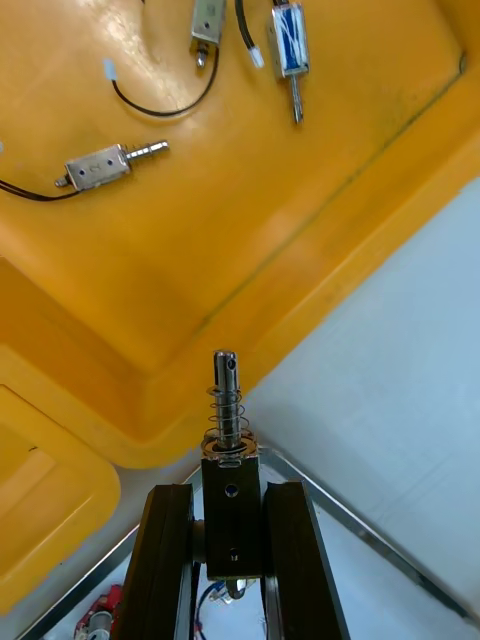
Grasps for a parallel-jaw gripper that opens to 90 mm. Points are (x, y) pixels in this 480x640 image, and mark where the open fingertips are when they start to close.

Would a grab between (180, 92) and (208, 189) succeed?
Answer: No

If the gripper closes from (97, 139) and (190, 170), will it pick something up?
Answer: No

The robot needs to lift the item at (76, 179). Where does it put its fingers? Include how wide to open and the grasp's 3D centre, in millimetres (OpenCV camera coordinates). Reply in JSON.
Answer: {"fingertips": [[106, 126], [134, 196]], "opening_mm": 37, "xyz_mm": [-58, -78, 207]}

